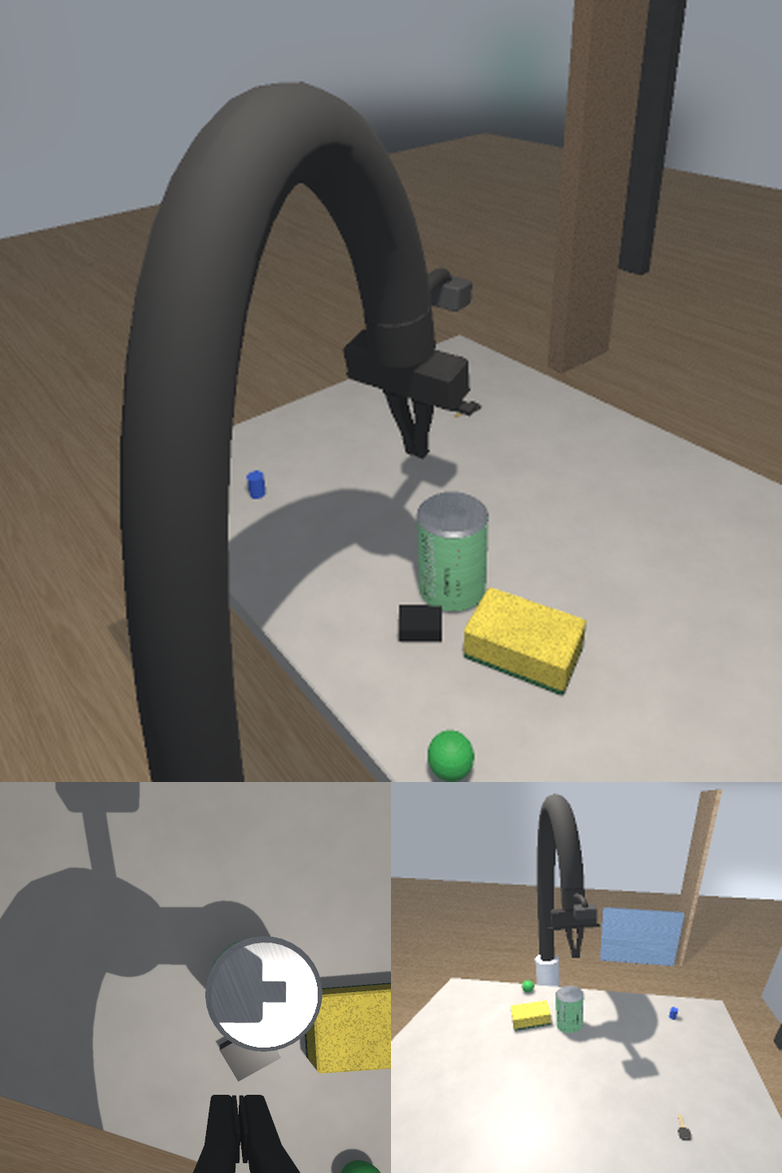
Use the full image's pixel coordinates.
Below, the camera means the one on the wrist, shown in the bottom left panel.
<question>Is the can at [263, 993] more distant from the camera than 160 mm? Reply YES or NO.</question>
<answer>YES</answer>
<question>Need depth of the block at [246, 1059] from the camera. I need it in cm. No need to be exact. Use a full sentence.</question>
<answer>Measured from the camera, the block at [246, 1059] is 31 cm away.</answer>
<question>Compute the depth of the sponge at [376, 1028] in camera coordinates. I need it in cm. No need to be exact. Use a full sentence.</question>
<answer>From the lens, the sponge at [376, 1028] is about 28 cm away.</answer>
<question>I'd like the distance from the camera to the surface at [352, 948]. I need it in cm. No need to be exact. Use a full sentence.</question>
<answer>The distance from the camera to the surface at [352, 948] is 31 cm.</answer>
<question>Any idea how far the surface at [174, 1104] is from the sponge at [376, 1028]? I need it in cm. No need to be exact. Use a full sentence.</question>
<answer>In the real scene, the surface at [174, 1104] and the sponge at [376, 1028] are separated by 20 cm, point to point.</answer>
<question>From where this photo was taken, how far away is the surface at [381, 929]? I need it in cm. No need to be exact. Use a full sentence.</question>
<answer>From where the picture was taken, the surface at [381, 929] is about 31 cm away.</answer>
